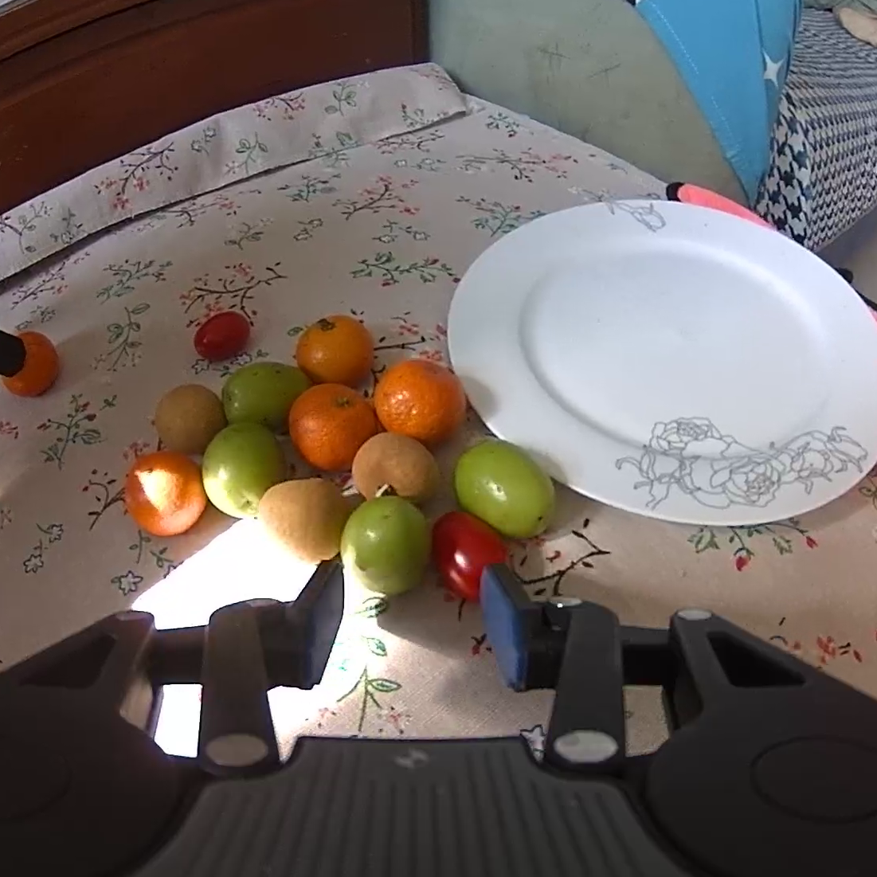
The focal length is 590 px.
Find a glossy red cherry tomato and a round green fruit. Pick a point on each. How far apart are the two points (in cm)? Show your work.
Glossy red cherry tomato: at (467, 553), depth: about 17.4 cm
Round green fruit: at (383, 542), depth: about 16.7 cm
Difference in the image plane: about 2.5 cm
Depth difference = 17.4 - 16.7 = 0.7 cm
Distance = sqrt(difference in the image plane^2 + depth difference^2) = sqrt(2.5^2 + 0.7^2) = 2.6 cm
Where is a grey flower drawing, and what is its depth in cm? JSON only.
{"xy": [748, 479], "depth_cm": 18.3}
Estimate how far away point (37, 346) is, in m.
0.25
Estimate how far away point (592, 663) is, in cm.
7.5
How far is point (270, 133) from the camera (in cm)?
38.8
